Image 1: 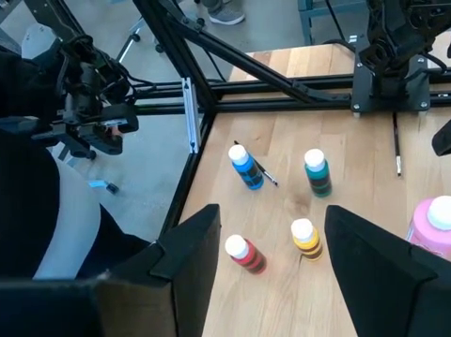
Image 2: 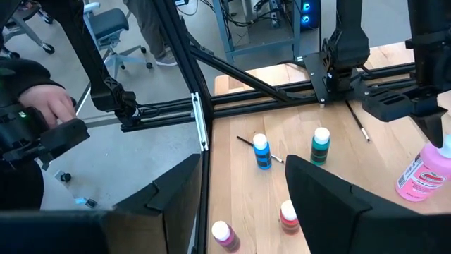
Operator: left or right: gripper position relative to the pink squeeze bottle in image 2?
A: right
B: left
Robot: B
